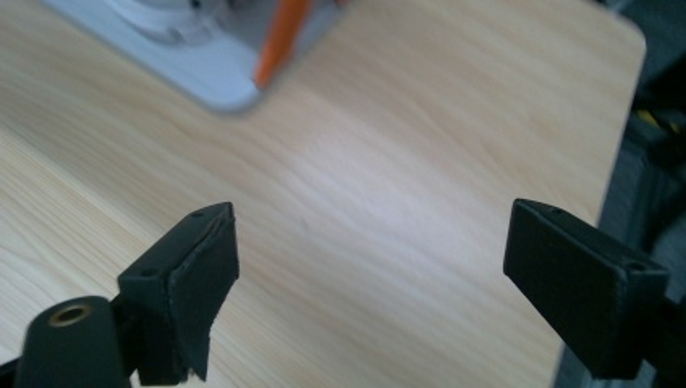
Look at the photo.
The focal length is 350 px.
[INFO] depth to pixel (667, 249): 104.6 cm
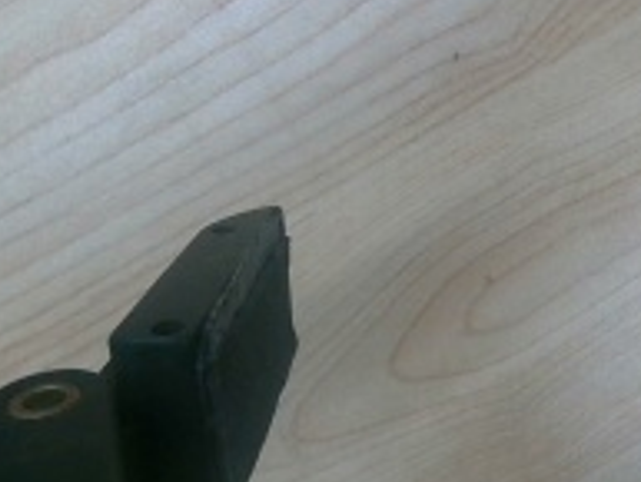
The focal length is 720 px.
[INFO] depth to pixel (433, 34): 17.8 cm
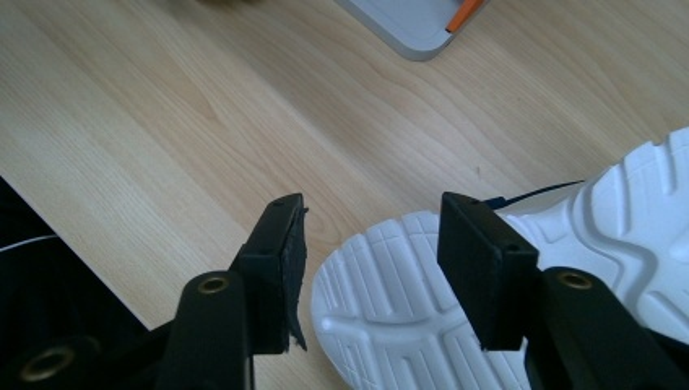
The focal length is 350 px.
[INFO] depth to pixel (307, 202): 23.4 cm
